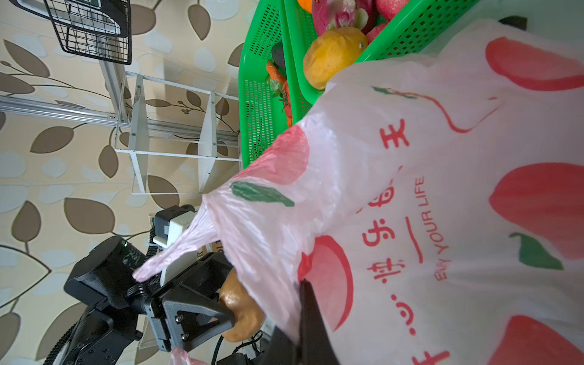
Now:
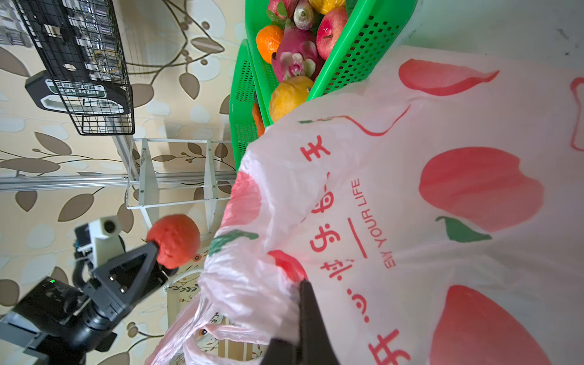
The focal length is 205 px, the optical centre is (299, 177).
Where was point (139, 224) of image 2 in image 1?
[124, 170]
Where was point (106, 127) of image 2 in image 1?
[97, 48]
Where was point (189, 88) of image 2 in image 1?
[198, 25]
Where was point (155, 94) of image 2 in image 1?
[157, 23]
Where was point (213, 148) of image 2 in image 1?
[216, 102]
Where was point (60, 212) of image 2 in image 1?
[32, 142]
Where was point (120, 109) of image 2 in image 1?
[117, 29]
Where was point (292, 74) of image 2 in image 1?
[339, 24]
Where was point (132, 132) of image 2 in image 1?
[128, 62]
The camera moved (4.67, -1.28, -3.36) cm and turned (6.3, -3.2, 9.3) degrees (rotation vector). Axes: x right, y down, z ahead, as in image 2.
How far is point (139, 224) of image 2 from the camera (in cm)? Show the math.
In image 1: (124, 170)
Lens distortion: small
With the camera's turn undone = (124, 170) rotated by (-6.3, 3.2, -9.3) degrees = (144, 219)
Disparity in x = 144 - 139 = 5 px, too small to triangulate
Estimated depth ≈ 80.0 cm
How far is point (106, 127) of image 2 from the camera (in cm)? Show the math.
In image 1: (97, 48)
Lens distortion: small, but non-square pixels can throw off triangulation
Estimated depth ≈ 42.7 cm
